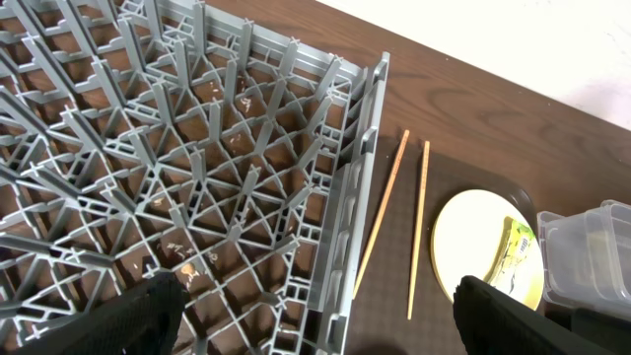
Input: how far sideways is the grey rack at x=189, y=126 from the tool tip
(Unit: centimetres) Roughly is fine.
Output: left 15 centimetres
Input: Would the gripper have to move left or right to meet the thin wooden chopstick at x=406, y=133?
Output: right
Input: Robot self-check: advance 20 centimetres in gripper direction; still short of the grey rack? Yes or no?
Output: yes
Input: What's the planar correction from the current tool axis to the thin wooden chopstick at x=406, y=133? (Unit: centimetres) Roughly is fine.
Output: right 13 centimetres, then down 7 centimetres
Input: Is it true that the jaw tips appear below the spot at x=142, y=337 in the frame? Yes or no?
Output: no
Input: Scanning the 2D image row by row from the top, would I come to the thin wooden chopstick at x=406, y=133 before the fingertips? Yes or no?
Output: yes
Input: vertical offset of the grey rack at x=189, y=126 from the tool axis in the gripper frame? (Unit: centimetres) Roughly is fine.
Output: down 4 centimetres
